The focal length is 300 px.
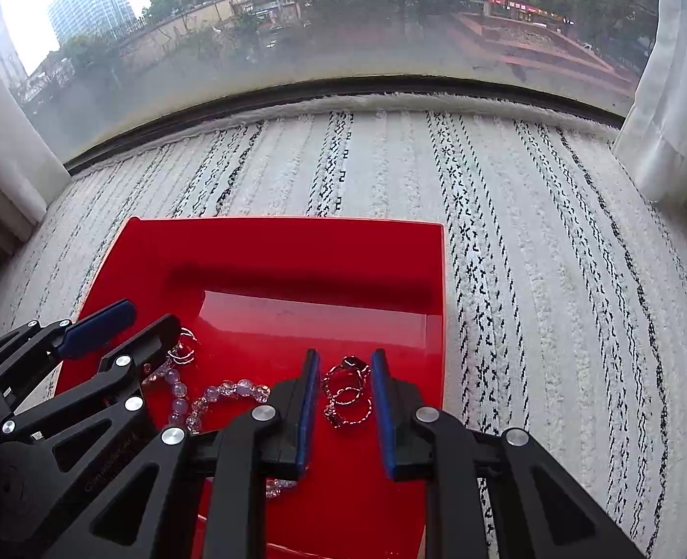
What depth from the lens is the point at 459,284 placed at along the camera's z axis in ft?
0.593

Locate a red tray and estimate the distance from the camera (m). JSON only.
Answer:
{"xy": [297, 247], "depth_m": 0.169}

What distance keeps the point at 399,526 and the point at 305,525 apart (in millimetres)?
48

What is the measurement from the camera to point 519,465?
5.1 centimetres

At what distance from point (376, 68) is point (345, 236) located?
268 millimetres

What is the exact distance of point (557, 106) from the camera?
25.7cm

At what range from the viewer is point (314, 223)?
0.153 meters

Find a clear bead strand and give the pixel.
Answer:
(228, 394)

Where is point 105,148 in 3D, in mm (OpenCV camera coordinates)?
(-412, -227, 363)

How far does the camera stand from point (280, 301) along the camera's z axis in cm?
18.9

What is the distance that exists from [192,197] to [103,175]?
26.9cm

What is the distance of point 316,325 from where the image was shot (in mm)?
177

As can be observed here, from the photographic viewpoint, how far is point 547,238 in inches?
7.46

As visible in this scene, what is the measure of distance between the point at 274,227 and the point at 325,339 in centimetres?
7.0

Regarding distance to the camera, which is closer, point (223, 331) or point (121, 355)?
point (121, 355)

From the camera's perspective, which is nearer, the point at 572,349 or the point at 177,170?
the point at 572,349

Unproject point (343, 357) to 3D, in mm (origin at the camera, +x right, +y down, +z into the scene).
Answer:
(0, 44, 165)

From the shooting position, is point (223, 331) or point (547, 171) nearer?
point (223, 331)

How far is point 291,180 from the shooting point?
0.252 metres
